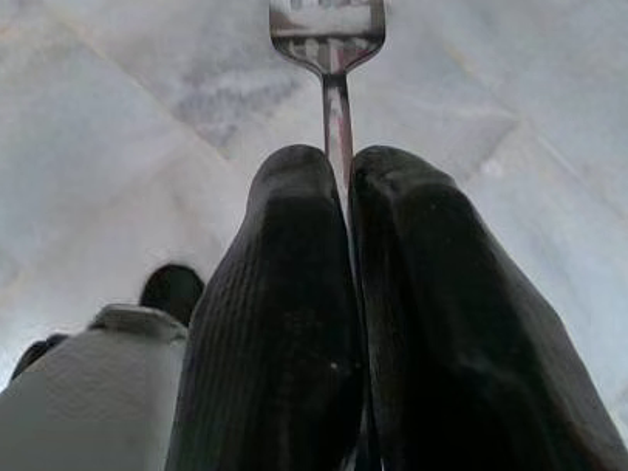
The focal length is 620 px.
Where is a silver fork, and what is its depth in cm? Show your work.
Pixel: (331, 34)
Edges: (270, 37), (384, 27)
Span in the image = √((384 − 270)² + (37 − 27)²) = 114 px
Actual span ≈ 2.2 cm
Depth = focal length × actual span / span in the image = 620 × 2.2 / 114 = 12.0 cm
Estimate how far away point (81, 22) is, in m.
0.657
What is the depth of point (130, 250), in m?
0.633
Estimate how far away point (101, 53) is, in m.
0.654
